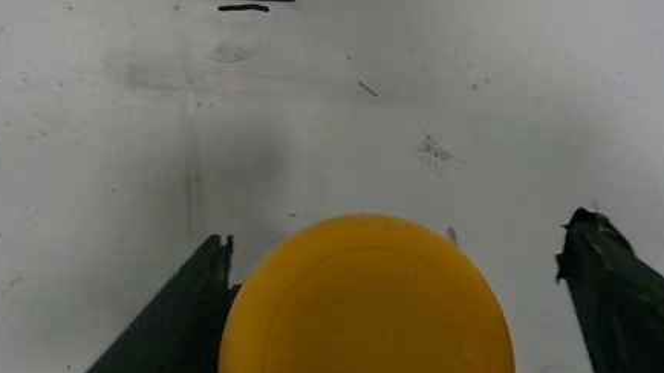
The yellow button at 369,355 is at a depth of 7.4 centimeters.
